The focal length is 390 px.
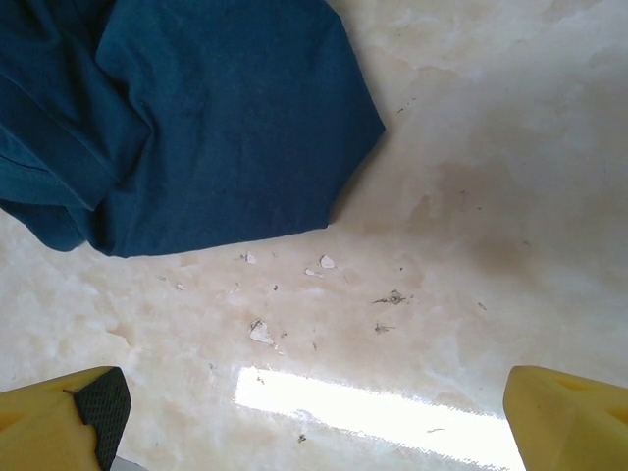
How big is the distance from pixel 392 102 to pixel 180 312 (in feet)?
0.58

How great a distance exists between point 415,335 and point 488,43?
0.463 feet

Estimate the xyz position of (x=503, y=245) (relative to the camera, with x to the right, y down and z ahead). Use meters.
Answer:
(0.085, 0.003, 0.172)

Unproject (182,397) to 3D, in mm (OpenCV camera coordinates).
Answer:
(-83, 99, 240)

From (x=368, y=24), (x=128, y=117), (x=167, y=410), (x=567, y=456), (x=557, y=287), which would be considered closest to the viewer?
(x=567, y=456)

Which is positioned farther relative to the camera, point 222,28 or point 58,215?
point 58,215

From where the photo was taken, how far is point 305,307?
209mm

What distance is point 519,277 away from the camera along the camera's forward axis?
169 millimetres

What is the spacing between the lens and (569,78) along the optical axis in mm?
164

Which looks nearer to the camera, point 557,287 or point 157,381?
point 557,287

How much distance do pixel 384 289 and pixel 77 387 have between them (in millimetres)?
142

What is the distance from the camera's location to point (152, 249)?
0.806 ft

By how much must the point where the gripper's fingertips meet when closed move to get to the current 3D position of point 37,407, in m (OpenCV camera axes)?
(-0.052, -0.004, -0.023)

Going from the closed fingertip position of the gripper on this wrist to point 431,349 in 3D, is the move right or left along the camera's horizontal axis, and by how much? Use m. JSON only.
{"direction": "right", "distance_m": 0.055}

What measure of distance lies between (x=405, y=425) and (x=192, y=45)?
0.745 feet

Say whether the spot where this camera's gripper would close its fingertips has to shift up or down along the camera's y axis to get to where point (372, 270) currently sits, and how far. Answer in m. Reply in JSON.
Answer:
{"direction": "up", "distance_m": 0.020}

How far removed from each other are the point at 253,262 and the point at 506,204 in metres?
0.14

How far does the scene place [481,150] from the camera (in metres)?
0.18

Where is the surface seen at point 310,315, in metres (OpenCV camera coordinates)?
(-0.002, 0.041, 0.208)

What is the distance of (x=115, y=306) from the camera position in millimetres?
265

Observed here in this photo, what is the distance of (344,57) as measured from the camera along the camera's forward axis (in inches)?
7.64

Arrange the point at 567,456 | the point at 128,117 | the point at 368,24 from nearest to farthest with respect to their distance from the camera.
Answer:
1. the point at 567,456
2. the point at 368,24
3. the point at 128,117

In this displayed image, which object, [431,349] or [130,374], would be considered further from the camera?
[130,374]

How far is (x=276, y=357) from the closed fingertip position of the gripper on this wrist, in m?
0.13

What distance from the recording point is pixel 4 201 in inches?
9.90

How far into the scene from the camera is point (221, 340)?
0.23 m

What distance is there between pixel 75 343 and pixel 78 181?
14.1cm
